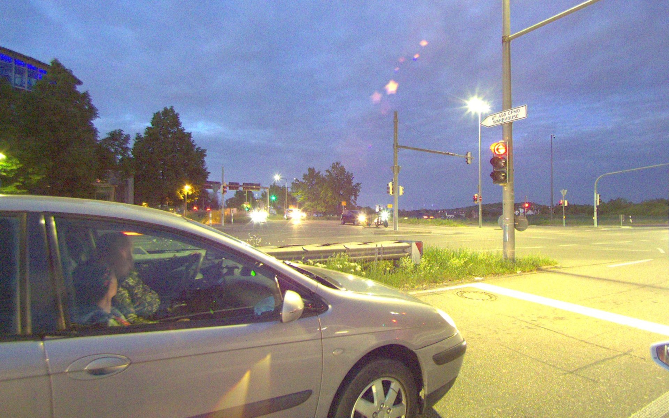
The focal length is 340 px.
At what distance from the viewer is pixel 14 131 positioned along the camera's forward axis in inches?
853

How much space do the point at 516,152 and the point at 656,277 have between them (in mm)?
4309

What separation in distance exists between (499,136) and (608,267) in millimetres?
4640

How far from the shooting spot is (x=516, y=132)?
9.66 meters

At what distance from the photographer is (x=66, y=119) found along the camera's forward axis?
88.7 ft

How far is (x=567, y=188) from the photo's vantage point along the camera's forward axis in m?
38.3

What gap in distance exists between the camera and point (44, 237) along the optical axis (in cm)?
144

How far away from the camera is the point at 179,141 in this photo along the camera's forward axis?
39.9 m

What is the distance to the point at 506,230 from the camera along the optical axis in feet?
31.7

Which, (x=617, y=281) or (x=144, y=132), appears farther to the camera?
(x=144, y=132)

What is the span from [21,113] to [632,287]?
36.0m

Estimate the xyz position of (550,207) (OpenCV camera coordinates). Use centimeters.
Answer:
(3082, -56, 4952)

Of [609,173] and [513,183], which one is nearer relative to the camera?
[513,183]

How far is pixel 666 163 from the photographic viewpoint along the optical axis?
32.6 m

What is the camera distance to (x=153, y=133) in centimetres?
3914

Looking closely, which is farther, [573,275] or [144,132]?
[144,132]

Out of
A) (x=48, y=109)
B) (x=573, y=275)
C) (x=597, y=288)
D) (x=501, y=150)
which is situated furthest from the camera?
(x=48, y=109)

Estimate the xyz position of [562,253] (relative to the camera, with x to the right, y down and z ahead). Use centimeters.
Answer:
(831, 150, 1266)

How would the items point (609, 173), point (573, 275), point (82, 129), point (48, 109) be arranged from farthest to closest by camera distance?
point (609, 173)
point (82, 129)
point (48, 109)
point (573, 275)

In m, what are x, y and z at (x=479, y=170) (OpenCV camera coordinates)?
(13.54, -3.73, 32.66)

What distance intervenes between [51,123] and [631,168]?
51508 mm

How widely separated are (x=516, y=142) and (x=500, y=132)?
0.56m

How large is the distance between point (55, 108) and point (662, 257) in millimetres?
35059
